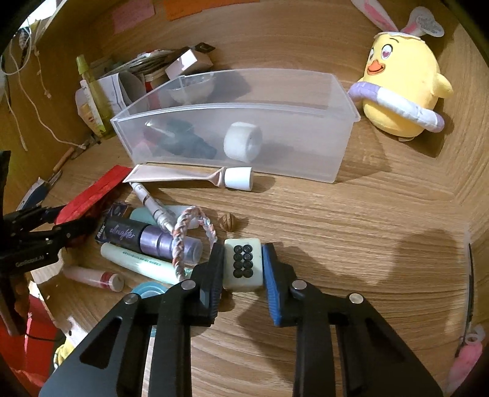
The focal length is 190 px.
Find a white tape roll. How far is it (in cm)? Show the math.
Position in the image: (243, 138)
Edge pixels: (224, 137), (261, 146)
Size in pixels = √((261 - 224)² + (146 - 137)²) = 38 px
Physical size ≈ 3.4 cm
Distance = focal length × physical size / size in pixels = 190 × 3.4 / 38 = 17.0 cm
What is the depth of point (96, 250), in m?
0.150
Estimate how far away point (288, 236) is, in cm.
14.0
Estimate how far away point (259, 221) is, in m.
0.153
